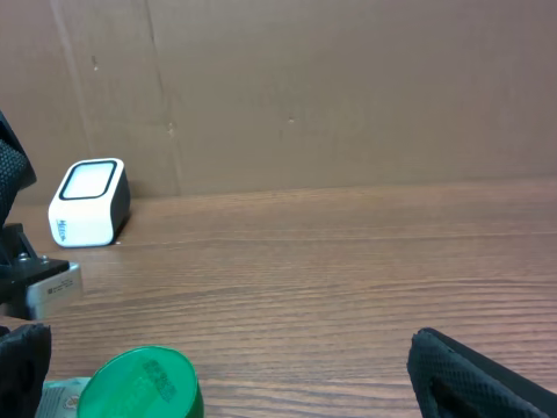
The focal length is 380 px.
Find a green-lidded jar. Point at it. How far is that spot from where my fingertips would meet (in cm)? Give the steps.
Where the fingertips would meet: pixel (230, 346), depth ≈ 9.5 cm
Green-lidded jar: pixel (143, 387), depth ≈ 20.7 cm
Forward = object depth - fingertip depth = 20.7 - 9.5 = 11.2 cm
Right of the fingertips ≈ -4.8 cm
Down from the fingertips ≈ 6.4 cm
Total distance = √(forward² + right² + down²) = √(11.2² + (-4.8)² + 6.4²) = 13.8 cm
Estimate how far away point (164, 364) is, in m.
0.219
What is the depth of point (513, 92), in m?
0.527
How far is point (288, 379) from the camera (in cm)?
29.6
